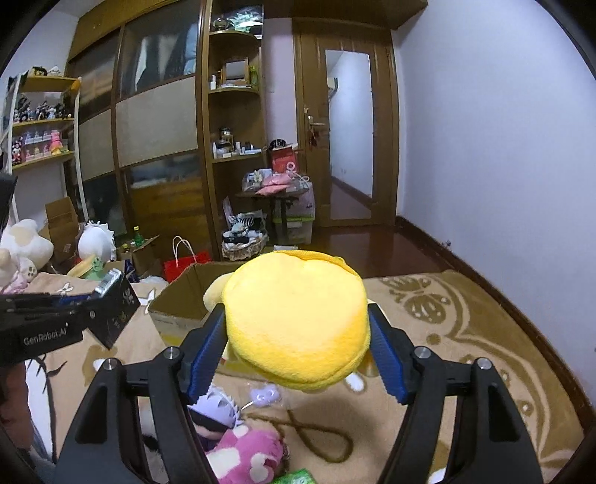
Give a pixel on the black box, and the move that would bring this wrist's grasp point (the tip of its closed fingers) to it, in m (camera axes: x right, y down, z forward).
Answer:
(119, 305), offset (-0.157, 0.015, 0.024)

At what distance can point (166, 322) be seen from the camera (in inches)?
9.97

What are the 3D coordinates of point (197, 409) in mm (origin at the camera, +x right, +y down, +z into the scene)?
(-109, 178, 188)

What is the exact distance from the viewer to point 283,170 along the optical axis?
166.4cm

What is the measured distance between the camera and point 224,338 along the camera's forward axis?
9.6 centimetres

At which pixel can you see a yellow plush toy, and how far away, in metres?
[298, 320], 0.098 metres

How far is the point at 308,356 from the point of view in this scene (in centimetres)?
8.9

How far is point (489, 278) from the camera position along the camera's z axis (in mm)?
953

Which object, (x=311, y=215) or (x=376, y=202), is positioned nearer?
(x=311, y=215)

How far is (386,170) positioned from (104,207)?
8.023 feet

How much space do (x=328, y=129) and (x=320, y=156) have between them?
0.836 feet

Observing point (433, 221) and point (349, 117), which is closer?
point (433, 221)

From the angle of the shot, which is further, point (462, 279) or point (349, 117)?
point (349, 117)

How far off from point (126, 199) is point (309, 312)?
171.8cm

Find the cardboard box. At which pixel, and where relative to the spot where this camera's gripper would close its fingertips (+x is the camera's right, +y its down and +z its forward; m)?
(186, 298), offset (-0.189, 0.050, 0.225)

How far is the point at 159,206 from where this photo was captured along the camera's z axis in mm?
1372

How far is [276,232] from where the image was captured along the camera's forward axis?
1.59 m

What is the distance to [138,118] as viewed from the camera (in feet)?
3.41

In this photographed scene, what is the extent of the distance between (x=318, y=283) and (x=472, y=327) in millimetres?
394

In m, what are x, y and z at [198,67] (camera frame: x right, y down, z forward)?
(-0.586, -1.070, 0.957)
